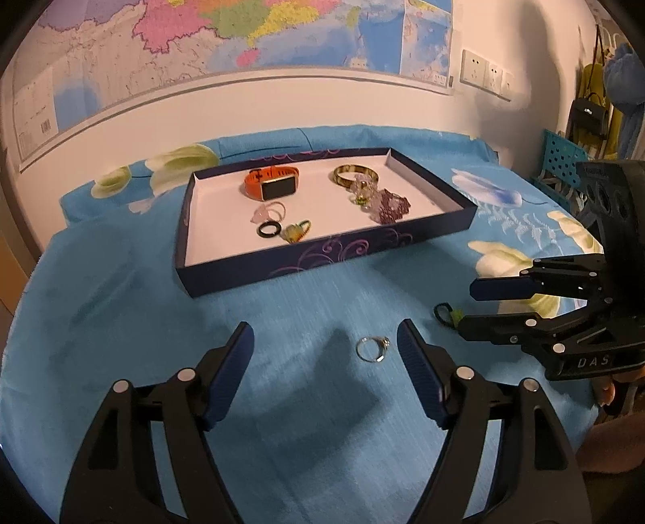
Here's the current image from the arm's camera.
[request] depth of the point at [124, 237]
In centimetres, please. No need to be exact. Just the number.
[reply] 22
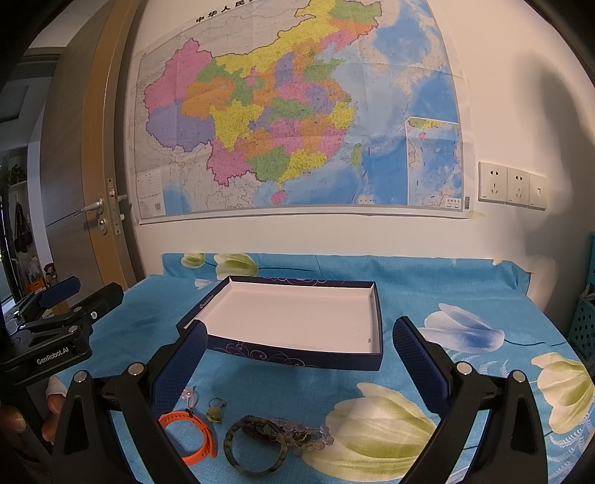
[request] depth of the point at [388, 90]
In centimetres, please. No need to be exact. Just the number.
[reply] 35
